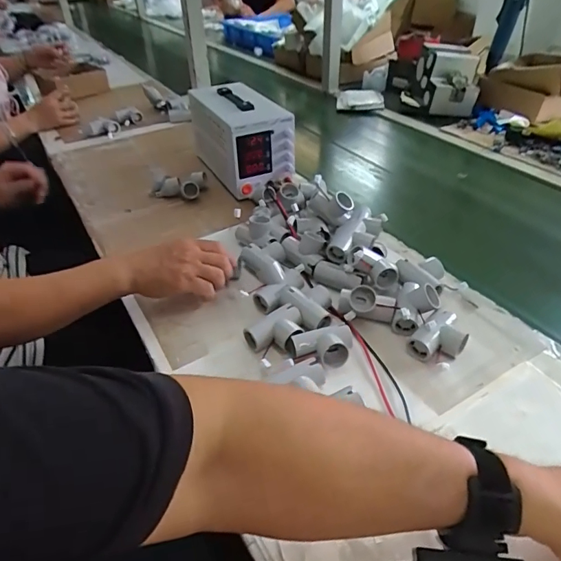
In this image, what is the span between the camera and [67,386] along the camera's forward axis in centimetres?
24.3

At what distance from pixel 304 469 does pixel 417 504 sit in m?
0.081

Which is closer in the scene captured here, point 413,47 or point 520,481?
point 520,481

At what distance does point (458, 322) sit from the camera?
1.911ft

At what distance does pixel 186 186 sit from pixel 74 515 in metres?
0.752

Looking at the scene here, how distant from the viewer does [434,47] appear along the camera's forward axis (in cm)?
123.2

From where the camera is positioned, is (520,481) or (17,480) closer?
(17,480)

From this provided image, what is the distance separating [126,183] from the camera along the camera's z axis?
3.293 feet

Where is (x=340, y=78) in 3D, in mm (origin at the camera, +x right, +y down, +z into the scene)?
(201, -674, 1496)

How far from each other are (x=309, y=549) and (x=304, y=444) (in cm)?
17.9

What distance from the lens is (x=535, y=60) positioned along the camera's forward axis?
121.8cm

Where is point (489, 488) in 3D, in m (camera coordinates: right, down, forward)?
(0.138, 0.137, 0.295)

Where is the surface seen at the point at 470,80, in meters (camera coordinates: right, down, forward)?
(0.518, -0.546, 1.221)

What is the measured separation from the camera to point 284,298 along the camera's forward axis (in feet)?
2.019

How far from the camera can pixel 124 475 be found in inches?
9.01

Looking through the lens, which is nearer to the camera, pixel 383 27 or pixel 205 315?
pixel 205 315

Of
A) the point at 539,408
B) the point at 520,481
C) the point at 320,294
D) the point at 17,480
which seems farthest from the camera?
the point at 320,294

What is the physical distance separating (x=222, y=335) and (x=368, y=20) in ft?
4.368

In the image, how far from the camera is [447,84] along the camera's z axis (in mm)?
1210

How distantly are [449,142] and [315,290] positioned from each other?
32.04 inches

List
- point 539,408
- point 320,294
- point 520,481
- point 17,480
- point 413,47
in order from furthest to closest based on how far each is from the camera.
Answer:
point 413,47 → point 320,294 → point 539,408 → point 520,481 → point 17,480

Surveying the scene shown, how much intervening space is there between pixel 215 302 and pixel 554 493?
0.464 m

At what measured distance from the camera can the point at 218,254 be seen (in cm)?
63.4
